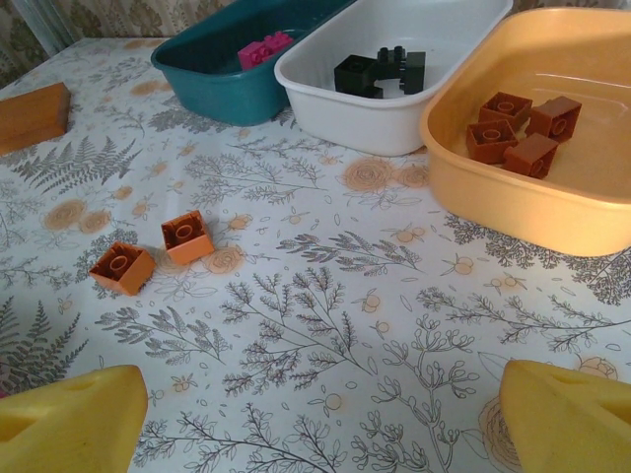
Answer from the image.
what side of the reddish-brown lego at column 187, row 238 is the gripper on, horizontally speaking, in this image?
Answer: right
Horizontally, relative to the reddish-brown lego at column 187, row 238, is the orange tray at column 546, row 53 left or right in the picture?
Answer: right
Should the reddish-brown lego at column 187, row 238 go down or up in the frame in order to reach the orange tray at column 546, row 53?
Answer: up
